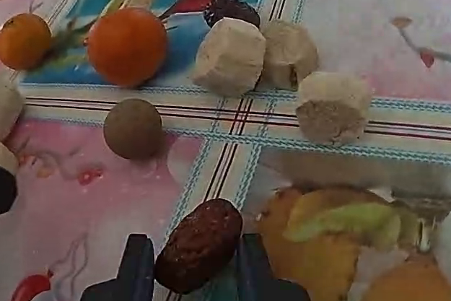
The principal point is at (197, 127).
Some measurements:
- With the camera at the origin and axes x right, y down, z forward, what are the coordinates of the dark red date in centimeters?
= 0.1, 3.0, 11.4
